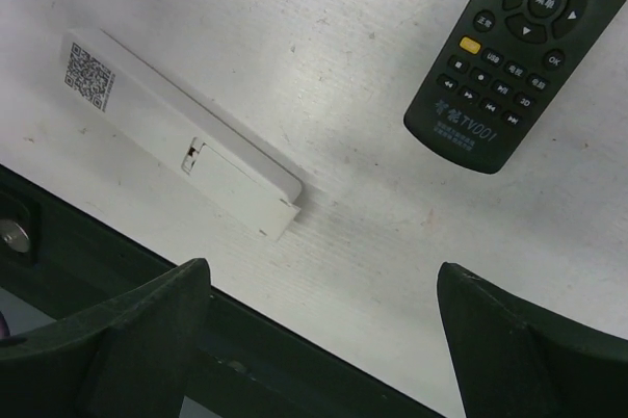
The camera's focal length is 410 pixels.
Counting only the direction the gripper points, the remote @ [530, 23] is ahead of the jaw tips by 7cm.
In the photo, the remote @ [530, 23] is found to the right of the gripper.
